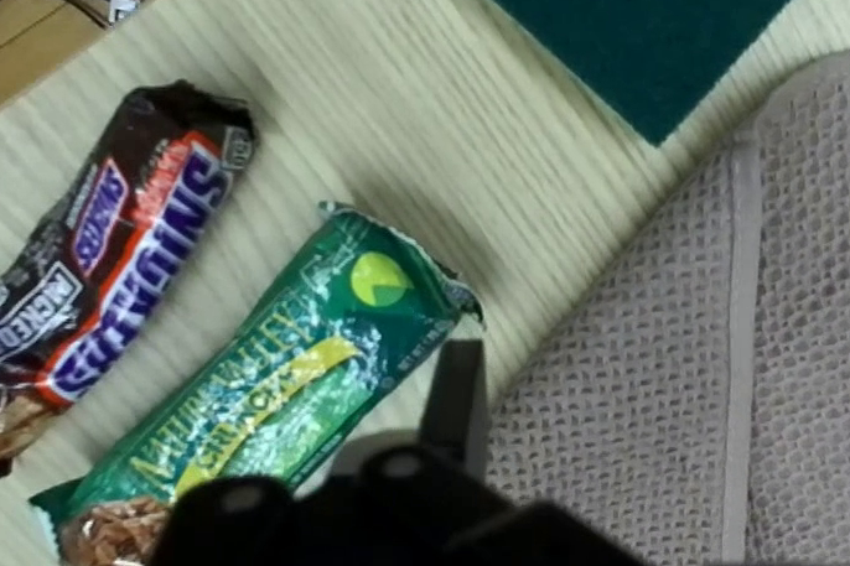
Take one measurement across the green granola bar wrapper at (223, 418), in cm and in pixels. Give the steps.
Real span ≈ 13.0 cm
Edges: (58, 560), (422, 250)
Span in pixels = √((422 − 58)² + (560 − 250)²) = 478 px
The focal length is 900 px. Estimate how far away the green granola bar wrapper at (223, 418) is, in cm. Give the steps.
Distance = focal length × real span ÷ span in pixels = 900 × 13.0 ÷ 478 = 24.5 cm
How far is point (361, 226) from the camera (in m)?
0.231
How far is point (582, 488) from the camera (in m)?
0.260
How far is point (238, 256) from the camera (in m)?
0.249
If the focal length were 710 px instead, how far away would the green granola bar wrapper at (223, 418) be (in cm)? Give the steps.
Distance = focal length × real span ÷ span in pixels = 710 × 13.0 ÷ 478 = 19.3 cm
